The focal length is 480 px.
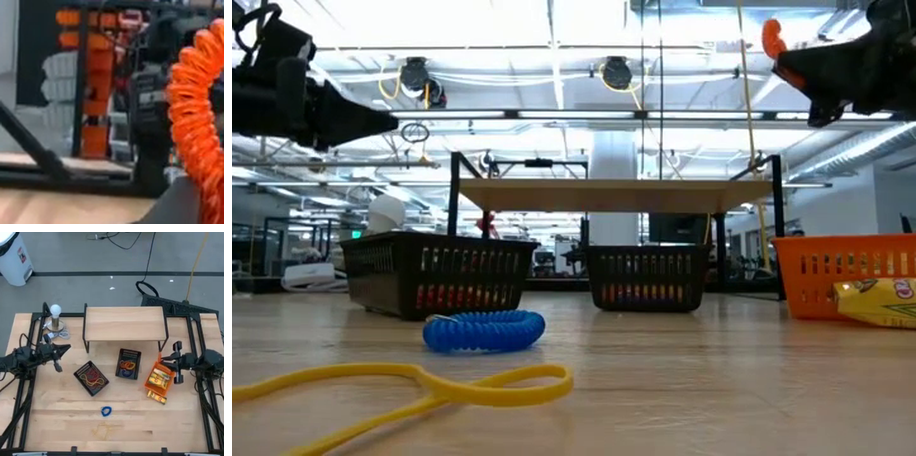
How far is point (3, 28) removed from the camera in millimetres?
4858

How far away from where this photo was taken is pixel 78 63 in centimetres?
273.9

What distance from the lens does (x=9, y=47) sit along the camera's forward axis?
15.990 ft

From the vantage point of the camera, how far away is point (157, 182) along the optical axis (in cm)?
73.2

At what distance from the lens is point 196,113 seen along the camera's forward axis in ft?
0.330

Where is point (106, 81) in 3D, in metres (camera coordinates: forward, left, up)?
(2.718, 0.022, 0.173)

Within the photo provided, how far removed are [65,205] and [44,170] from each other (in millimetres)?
84

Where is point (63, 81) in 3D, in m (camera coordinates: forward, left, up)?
(2.866, 0.272, 0.181)

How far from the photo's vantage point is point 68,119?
9.448 feet

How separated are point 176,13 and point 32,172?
35.3 centimetres

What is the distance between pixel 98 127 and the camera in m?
2.754

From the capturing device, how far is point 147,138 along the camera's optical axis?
2.367 ft

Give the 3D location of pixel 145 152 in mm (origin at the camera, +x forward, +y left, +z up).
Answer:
(731, -54, -63)

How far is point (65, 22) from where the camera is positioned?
2752mm

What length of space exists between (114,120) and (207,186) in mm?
2238
